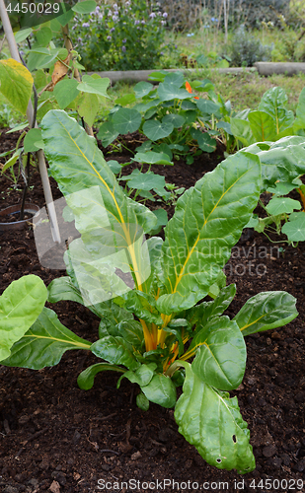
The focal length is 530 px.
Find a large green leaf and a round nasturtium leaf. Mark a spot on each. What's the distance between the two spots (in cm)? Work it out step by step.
Large green leaf: pixel (97, 205), depth ≈ 88.6 cm
Round nasturtium leaf: pixel (126, 120), depth ≈ 159.7 cm
Offset across the image ≈ 30.9 cm
Depth offset = 159.7 - 88.6 = 71.1 cm
Distance = sqrt(offset across the image^2 + depth offset^2) = sqrt(30.9^2 + 71.1^2) = 77.5 cm
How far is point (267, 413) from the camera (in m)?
0.97
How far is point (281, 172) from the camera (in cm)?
85.6
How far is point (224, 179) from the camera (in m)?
0.82
